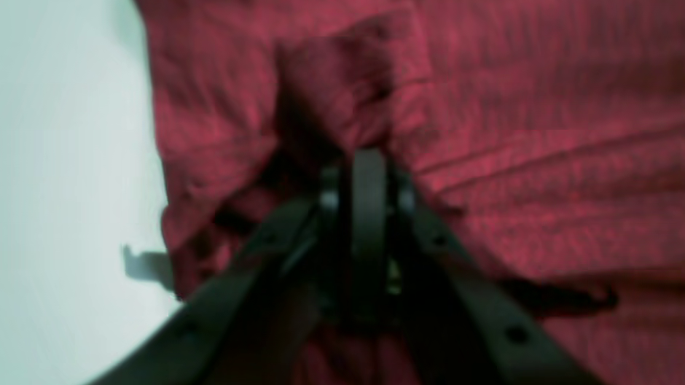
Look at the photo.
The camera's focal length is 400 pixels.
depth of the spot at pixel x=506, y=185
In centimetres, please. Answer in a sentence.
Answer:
The photo places the spot at pixel x=506, y=185 at a depth of 12.4 centimeters.
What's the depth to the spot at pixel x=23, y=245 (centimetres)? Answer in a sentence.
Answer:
The spot at pixel x=23, y=245 is at a depth of 18.0 centimeters.
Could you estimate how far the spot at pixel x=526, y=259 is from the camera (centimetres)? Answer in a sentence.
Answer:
The scene depth at the spot at pixel x=526, y=259 is 11.8 centimeters.
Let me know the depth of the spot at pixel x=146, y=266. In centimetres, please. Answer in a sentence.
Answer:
Relative to the camera, the spot at pixel x=146, y=266 sits at a depth of 16.2 centimeters.
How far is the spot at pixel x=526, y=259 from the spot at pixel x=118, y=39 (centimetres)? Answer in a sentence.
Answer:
The distance of the spot at pixel x=526, y=259 from the spot at pixel x=118, y=39 is about 17.0 centimeters.
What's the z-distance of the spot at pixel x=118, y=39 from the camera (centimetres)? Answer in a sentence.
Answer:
The spot at pixel x=118, y=39 appears at a camera distance of 16.1 centimeters.
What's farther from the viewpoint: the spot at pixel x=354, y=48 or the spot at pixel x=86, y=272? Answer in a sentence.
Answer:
Out of the spot at pixel x=354, y=48 and the spot at pixel x=86, y=272, the one further from the camera is the spot at pixel x=86, y=272.
